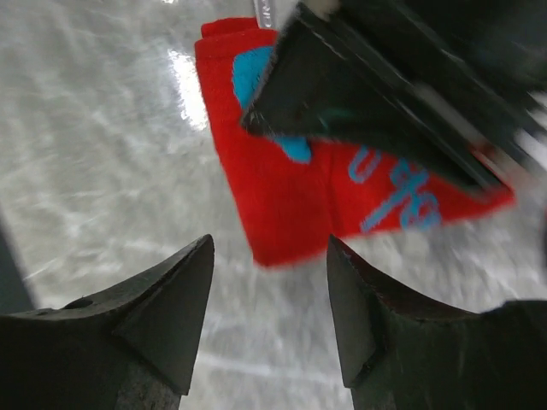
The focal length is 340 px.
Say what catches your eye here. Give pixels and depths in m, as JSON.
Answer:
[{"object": "towel", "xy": [291, 200], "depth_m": 0.205}]

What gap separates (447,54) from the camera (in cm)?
9.9

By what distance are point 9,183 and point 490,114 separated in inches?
11.04

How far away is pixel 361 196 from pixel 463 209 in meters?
0.063

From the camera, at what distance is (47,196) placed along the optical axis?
0.749 feet

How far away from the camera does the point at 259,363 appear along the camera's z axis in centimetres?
24.8

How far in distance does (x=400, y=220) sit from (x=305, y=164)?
0.228 ft

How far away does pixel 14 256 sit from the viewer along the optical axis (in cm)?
23.9

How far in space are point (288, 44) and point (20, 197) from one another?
0.707 feet

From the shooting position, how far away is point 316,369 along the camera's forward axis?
247 millimetres

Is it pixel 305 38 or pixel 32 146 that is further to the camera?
pixel 32 146

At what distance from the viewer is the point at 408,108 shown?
11.7 cm

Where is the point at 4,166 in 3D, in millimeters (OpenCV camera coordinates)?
(-187, -25, 225)

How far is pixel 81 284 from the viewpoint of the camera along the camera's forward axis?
24.2 centimetres

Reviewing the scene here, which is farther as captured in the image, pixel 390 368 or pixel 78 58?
pixel 78 58

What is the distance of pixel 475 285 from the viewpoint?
0.228 m

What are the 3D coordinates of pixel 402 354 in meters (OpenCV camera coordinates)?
(0.020, 0.025, 0.055)

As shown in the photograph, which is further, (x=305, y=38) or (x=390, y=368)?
(x=305, y=38)
